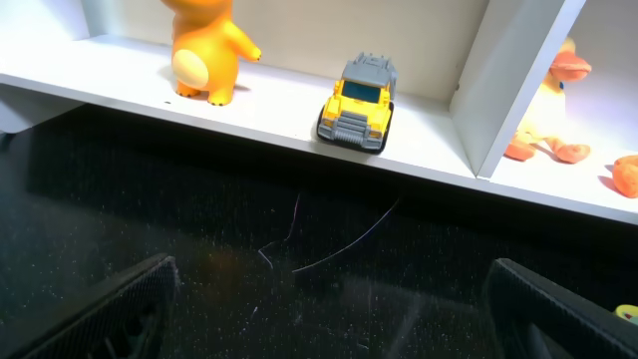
How deep is the yellow truck relative to the fingertips, in the gripper's pointing direction? A rough figure will do.
19 cm
which one closer to gripper, the orange toy located at (x=209, y=40) or the plush duck located at (x=541, y=128)?
the orange toy
If I wanted my jaws lined up with the yellow truck, how far would I slide sideways? A rough figure will do.
right 2 cm
